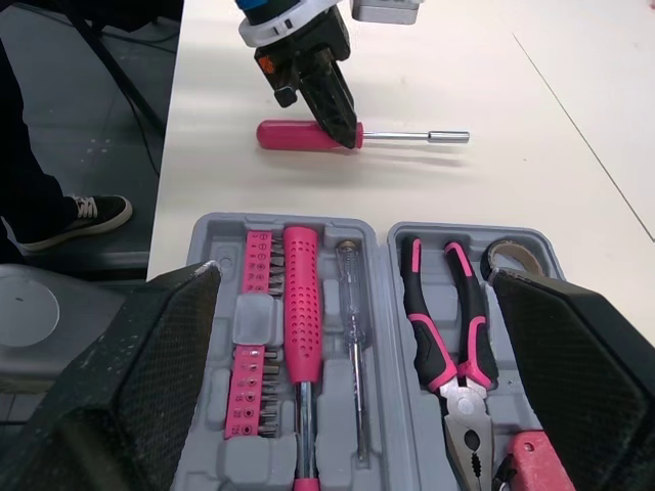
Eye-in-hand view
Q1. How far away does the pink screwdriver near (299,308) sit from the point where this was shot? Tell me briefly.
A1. 9.3 inches from the camera.

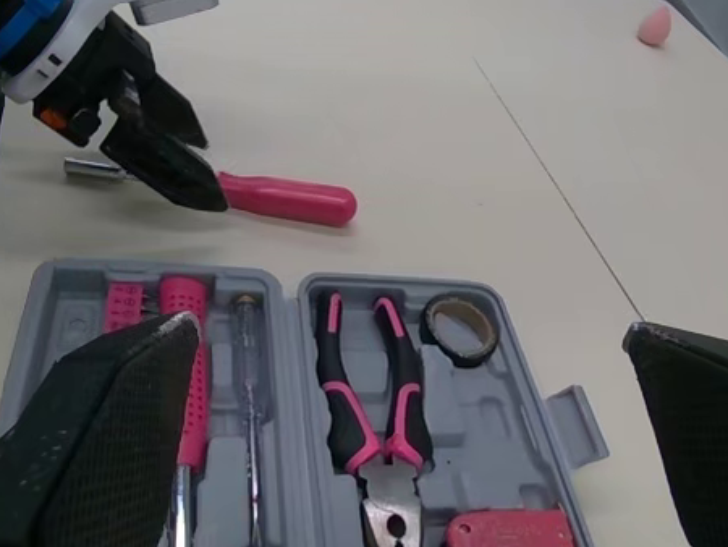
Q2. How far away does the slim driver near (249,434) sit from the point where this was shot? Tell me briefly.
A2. 10.9 inches from the camera.

